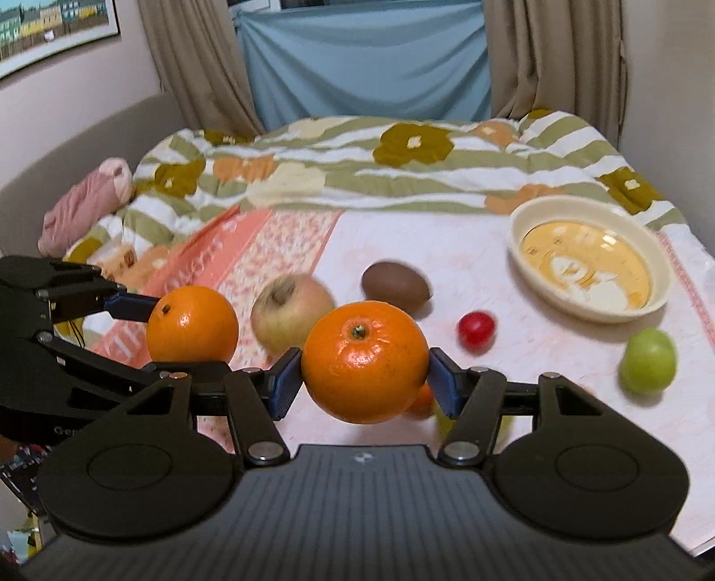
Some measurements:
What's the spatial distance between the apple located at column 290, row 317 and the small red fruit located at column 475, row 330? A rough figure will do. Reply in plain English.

The apple located at column 290, row 317 and the small red fruit located at column 475, row 330 are 6 in apart.

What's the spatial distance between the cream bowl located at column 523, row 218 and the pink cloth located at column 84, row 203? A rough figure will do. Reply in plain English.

The cream bowl located at column 523, row 218 and the pink cloth located at column 84, row 203 are 46 in apart.

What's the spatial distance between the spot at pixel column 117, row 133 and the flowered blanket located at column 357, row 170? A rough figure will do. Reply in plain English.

The spot at pixel column 117, row 133 and the flowered blanket located at column 357, row 170 are 40 in apart.

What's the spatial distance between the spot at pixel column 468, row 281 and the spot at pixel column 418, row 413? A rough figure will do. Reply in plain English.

The spot at pixel column 468, row 281 and the spot at pixel column 418, row 413 are 6 in apart.

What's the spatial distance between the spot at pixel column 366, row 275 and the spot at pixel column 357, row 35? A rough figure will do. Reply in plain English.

The spot at pixel column 366, row 275 and the spot at pixel column 357, row 35 are 56 in apart.

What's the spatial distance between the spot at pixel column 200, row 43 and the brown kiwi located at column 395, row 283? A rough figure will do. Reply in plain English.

The spot at pixel column 200, row 43 and the brown kiwi located at column 395, row 283 are 61 in apart.

